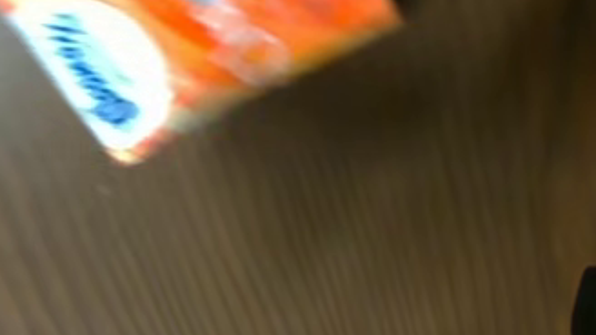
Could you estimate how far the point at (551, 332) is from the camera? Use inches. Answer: About 8.6 in.
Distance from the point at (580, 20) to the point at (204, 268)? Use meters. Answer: About 0.131 m.
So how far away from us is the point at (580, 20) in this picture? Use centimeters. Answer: About 16.3 cm.
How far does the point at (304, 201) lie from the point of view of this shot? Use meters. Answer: About 0.180 m.
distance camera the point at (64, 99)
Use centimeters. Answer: About 15.5 cm.
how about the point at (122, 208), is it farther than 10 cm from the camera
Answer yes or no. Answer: Yes.
